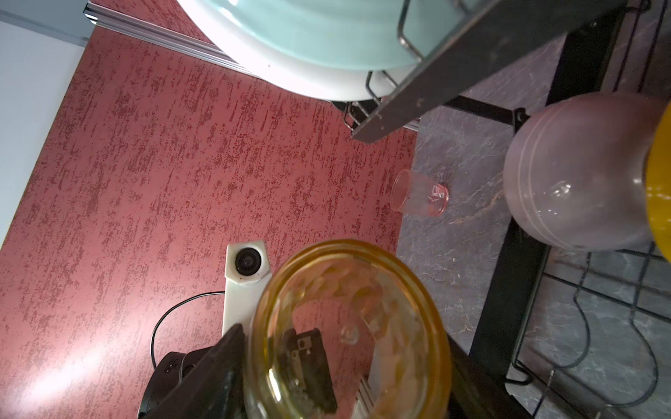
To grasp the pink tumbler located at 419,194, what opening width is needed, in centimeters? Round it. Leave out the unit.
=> 8
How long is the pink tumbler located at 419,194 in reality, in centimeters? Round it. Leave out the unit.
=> 12
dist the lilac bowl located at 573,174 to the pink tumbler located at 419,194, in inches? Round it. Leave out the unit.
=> 12
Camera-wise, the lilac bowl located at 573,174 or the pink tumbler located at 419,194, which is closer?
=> lilac bowl
